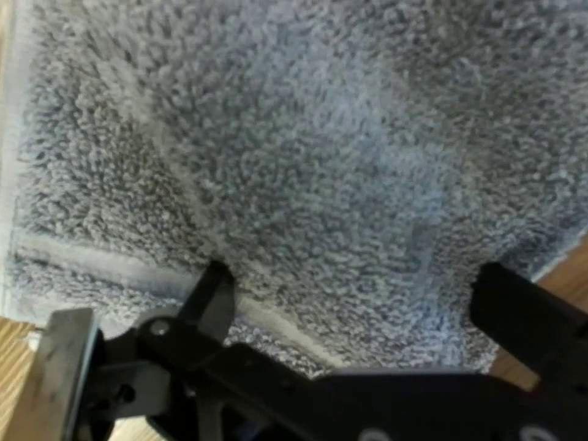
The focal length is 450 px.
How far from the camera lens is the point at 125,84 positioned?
128 mm

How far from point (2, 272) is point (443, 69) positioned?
6.27 inches

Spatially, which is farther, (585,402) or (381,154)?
(381,154)

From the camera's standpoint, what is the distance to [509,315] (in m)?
0.139

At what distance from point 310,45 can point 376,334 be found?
0.103m

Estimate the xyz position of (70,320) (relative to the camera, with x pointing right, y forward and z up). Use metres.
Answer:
(-0.054, 0.107, -0.024)

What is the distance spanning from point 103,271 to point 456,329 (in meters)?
0.129

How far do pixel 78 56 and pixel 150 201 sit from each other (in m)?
0.047

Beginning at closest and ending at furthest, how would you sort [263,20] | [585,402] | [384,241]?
[585,402] → [263,20] → [384,241]

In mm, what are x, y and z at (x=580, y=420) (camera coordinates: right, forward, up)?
(47, 77, -33)

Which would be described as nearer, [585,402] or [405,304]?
[585,402]

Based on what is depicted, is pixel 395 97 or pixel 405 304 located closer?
pixel 395 97

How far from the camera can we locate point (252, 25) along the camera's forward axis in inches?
4.83

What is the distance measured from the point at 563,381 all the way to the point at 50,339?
0.352ft

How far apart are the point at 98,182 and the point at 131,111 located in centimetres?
2.7

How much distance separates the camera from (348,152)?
139 millimetres

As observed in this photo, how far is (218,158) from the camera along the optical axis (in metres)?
0.137

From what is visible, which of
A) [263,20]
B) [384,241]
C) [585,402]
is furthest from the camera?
[384,241]

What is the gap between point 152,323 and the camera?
112 mm

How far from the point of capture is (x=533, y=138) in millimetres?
138

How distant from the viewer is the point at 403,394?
0.090 m

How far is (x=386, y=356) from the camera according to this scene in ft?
0.562

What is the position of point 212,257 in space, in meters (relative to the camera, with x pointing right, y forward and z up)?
(-0.028, 0.152, -0.013)
